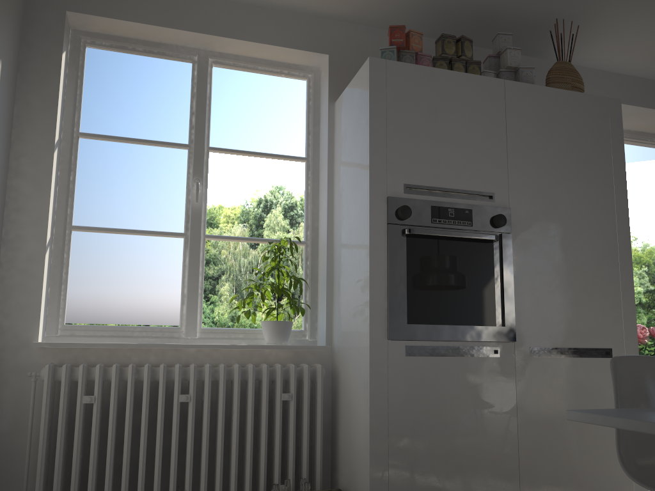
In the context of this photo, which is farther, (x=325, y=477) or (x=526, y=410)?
(x=325, y=477)

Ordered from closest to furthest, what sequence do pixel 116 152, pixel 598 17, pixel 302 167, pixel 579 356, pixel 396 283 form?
1. pixel 396 283
2. pixel 579 356
3. pixel 116 152
4. pixel 598 17
5. pixel 302 167

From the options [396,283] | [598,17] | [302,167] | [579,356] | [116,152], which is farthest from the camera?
[302,167]

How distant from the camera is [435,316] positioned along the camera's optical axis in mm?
2422

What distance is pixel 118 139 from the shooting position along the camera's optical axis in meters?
2.81

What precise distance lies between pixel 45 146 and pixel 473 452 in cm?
230

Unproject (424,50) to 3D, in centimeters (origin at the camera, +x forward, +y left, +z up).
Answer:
(320, -55, 122)

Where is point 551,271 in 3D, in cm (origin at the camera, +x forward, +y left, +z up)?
(263, -104, -2)

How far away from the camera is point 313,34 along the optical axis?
3.01 m

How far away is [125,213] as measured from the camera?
2785mm

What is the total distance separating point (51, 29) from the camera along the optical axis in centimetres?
262

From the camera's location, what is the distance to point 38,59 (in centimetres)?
258

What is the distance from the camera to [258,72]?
3086 millimetres

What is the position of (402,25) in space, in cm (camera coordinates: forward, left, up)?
(264, -35, 113)

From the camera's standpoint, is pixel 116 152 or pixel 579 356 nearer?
pixel 579 356

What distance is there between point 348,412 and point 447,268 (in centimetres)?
78

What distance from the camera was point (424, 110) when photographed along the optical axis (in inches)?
100

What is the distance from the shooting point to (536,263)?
2610 mm

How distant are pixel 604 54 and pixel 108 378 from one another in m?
3.25

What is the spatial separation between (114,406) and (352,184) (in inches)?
55.5

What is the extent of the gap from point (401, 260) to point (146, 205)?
131 cm

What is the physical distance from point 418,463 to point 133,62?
237 cm

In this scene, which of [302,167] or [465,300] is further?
[302,167]
